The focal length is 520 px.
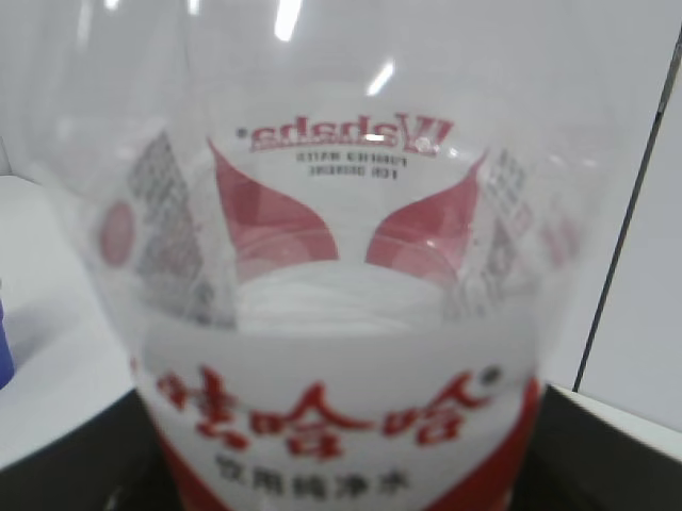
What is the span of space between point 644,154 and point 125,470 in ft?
1.096

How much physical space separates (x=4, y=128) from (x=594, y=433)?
0.793 meters

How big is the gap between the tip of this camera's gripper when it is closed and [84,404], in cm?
35.2

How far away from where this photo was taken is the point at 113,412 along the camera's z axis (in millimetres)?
79

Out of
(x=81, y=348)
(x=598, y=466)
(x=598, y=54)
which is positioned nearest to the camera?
(x=598, y=466)

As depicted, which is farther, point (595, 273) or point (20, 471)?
point (595, 273)

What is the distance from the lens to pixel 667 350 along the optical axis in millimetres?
356

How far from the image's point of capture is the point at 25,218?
2.176 ft

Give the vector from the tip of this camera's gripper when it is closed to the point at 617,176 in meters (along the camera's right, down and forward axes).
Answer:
(0.171, -0.063, 0.206)

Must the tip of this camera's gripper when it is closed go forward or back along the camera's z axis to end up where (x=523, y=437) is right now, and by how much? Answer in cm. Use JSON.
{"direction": "back", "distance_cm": 5.0}

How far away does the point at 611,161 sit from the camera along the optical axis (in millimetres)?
326

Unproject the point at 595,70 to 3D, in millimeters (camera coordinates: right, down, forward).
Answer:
(148, -98, 311)

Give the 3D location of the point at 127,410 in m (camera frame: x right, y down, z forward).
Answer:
(-0.033, 0.026, 0.079)

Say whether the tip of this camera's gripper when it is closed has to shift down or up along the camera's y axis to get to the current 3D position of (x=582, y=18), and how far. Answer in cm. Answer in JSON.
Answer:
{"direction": "up", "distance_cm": 15.1}

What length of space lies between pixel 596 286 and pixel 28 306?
0.497m

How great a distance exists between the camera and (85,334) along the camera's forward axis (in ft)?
1.535

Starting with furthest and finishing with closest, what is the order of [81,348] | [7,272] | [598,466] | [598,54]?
[7,272] > [81,348] > [598,54] > [598,466]

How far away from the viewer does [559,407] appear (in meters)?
0.080

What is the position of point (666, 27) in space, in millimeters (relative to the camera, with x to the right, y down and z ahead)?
(174, -113, 283)

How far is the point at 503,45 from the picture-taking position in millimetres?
331

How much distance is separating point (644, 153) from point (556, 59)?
0.077 m

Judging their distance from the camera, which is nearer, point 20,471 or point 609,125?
point 20,471

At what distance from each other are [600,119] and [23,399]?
1.482 ft

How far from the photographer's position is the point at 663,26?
0.284 metres

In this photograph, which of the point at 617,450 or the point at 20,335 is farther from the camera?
the point at 20,335

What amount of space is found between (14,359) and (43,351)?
2.2 cm

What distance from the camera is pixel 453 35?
34.2 cm
